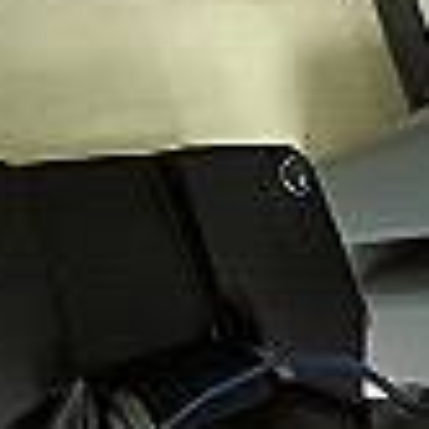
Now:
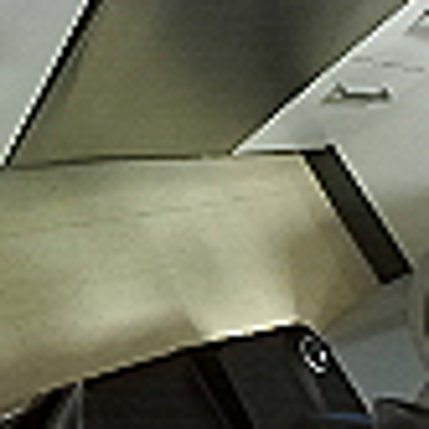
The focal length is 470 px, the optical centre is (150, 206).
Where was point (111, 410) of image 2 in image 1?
[47, 193]
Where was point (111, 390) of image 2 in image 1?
[52, 175]
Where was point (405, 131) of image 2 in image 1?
out of view
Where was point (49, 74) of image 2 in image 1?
out of view
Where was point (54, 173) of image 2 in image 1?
out of view
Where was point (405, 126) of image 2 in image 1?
out of view
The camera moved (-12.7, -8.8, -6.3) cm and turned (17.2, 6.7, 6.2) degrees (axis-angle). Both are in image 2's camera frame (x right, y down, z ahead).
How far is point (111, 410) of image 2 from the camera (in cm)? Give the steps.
Same point in image 1: (47, 193)
Lens distortion: small
With the camera's turn undone = (47, 193) rotated by (-17.2, -6.7, -6.2) degrees = (-11, 355)
Disparity in x = -11 - 111 = -122 px
Pixels from centre = -11 - 150 = -161 px
Depth = (focal length * move right - pixels from centre * move ahead) / disparity = (470 * (-12.7) - (-161) * (-6.3)) / (-122) = (-5969 - 1014.3) / (-122) = -6983.3 / (-122) = 57.2 cm
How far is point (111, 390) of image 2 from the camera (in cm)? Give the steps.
Same point in image 1: (52, 175)
Lens distortion: small
With the camera's turn undone = (52, 175) rotated by (-17.2, -6.7, -6.2) degrees = (-6, 334)
Disparity in x = -6 - 111 = -117 px
Pixels from centre = -6 - 150 = -156 px
Depth = (focal length * move right - pixels from centre * move ahead) / disparity = (470 * (-12.7) - (-156) * (-6.3)) / (-117) = (-5969 - 982.8) / (-117) = -6951.8 / (-117) = 59.4 cm
